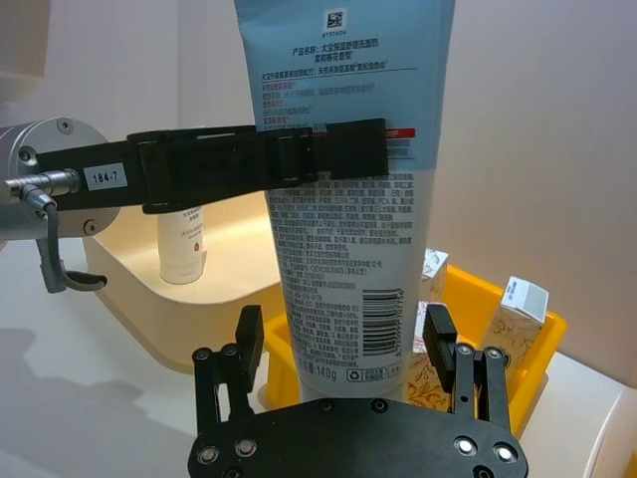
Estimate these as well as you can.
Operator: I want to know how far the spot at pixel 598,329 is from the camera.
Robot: ~42 cm
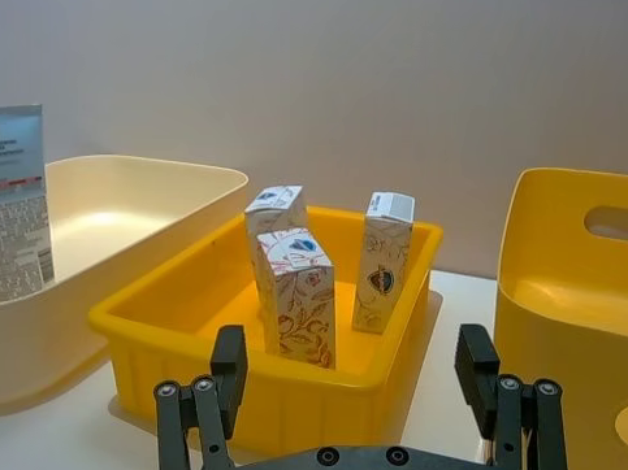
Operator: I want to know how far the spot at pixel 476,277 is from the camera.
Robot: ~52 cm
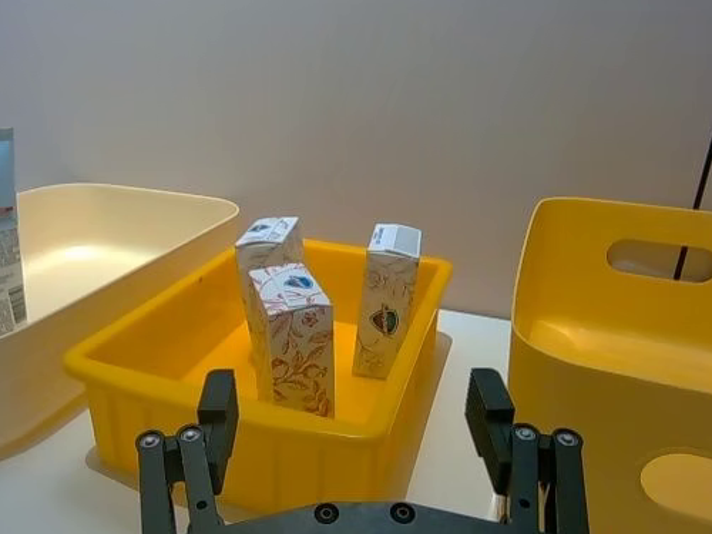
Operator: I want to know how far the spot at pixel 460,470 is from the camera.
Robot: ~34 cm
